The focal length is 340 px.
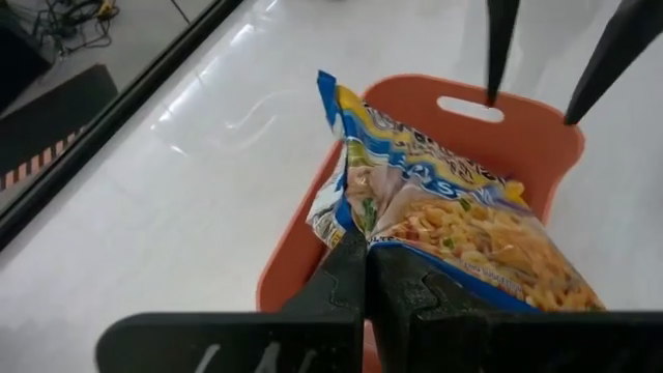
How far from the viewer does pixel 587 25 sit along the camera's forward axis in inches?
13.37

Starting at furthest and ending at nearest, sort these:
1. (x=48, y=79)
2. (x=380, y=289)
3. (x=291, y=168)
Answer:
(x=48, y=79), (x=291, y=168), (x=380, y=289)

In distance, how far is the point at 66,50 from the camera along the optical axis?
1877mm

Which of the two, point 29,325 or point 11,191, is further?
point 11,191

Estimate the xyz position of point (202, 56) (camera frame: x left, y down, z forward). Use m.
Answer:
(0.165, -0.166, 0.417)

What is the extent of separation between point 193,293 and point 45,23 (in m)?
2.53

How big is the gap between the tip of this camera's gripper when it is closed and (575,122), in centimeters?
12.4

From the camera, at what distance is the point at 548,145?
0.723ft

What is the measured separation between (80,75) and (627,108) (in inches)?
88.39

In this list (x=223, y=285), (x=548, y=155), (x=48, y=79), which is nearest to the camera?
(x=548, y=155)

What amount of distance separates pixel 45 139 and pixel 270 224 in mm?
1870

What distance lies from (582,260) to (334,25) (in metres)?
0.35

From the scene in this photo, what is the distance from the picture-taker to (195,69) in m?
0.41

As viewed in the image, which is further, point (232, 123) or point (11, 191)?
point (11, 191)

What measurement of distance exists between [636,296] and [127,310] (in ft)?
1.26

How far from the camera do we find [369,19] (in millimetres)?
399

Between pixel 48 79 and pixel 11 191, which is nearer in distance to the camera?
pixel 11 191

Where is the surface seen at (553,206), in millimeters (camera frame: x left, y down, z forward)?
(-173, 13, 262)

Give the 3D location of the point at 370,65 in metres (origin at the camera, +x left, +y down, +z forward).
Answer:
(-0.039, -0.134, 0.363)

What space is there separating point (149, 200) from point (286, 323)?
344 millimetres

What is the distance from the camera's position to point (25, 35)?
1.75 m

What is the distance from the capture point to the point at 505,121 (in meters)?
0.23

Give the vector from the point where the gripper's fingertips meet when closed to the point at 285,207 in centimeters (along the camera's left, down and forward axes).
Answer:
(5.4, -0.3, 19.2)

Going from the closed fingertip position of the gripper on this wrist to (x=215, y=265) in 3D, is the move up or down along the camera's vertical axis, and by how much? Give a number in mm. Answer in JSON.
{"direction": "down", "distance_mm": 46}

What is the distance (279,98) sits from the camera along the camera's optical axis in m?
0.36

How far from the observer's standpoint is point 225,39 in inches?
16.69

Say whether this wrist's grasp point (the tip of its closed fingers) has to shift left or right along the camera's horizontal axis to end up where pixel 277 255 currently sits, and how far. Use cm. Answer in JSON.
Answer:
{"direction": "left", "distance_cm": 4.4}
